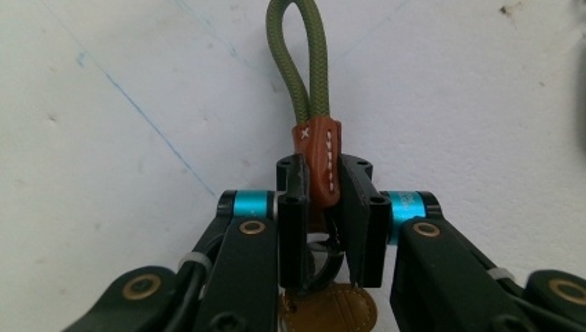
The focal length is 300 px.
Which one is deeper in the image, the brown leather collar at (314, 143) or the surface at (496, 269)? brown leather collar at (314, 143)
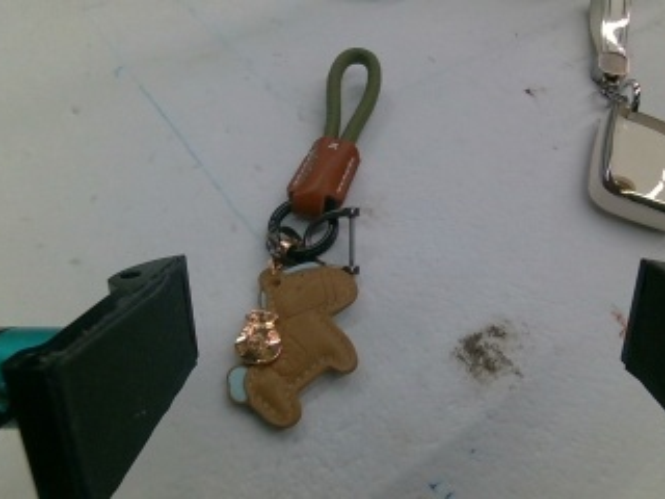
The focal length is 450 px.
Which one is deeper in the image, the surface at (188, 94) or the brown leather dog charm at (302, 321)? surface at (188, 94)
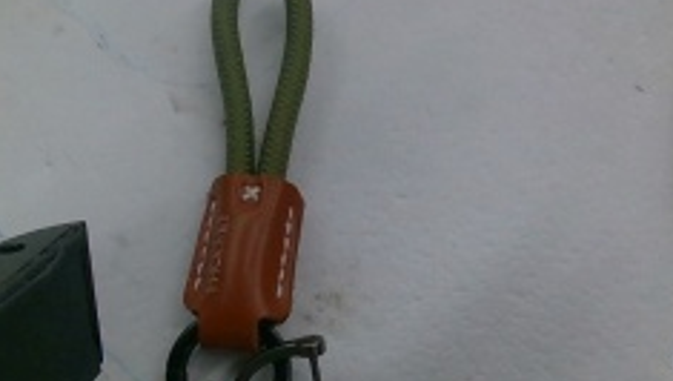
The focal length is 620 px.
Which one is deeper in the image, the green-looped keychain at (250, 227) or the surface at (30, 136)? surface at (30, 136)
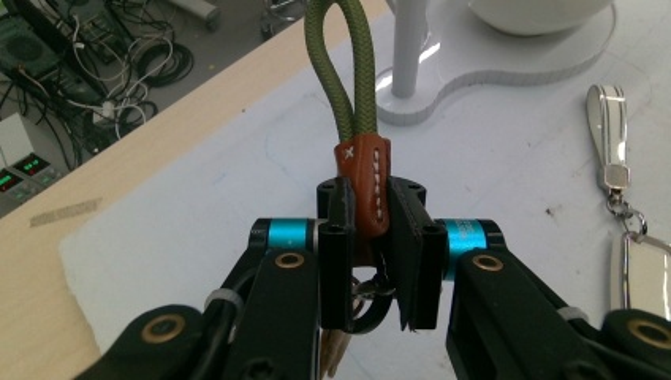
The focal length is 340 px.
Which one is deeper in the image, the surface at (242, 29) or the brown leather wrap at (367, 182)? surface at (242, 29)
